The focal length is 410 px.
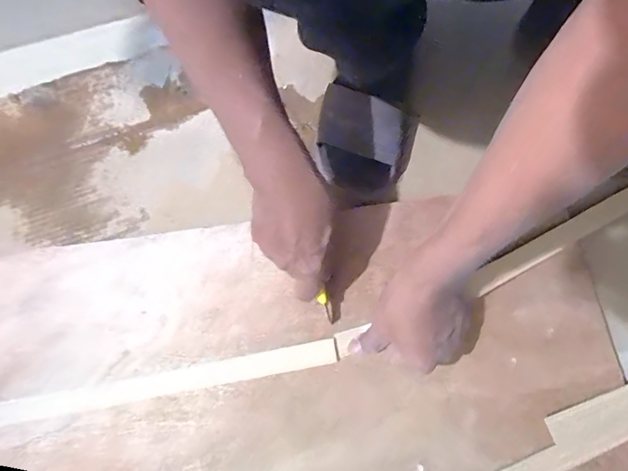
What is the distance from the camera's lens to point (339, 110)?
472mm

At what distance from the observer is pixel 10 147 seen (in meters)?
0.56

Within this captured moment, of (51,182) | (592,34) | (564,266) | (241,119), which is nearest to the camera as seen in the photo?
(592,34)

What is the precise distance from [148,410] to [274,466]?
0.14 m

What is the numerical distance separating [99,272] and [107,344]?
3.16 inches

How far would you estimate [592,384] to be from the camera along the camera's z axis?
36.6 cm

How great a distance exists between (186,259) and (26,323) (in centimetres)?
17.6

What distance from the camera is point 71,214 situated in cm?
51.6

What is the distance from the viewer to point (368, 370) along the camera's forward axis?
0.40 m

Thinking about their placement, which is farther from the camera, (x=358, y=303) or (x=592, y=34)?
(x=358, y=303)

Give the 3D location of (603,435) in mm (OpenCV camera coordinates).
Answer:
(268, 185, 351)

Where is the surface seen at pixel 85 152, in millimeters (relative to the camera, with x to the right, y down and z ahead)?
(-283, -104, 539)

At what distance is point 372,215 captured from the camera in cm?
45.7

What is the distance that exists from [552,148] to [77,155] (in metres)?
0.54

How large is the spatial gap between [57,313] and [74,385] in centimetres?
7.9

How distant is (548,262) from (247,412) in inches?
13.55

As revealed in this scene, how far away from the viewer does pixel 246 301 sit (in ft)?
1.45

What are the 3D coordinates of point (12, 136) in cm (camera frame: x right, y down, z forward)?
(-38.2, -12.7, 56.0)

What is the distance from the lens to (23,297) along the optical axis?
0.47 meters

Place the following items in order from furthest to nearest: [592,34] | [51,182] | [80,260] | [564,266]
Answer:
[51,182], [80,260], [564,266], [592,34]

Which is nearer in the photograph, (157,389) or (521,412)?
(521,412)

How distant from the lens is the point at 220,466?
0.39m

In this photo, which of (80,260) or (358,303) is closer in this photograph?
(358,303)
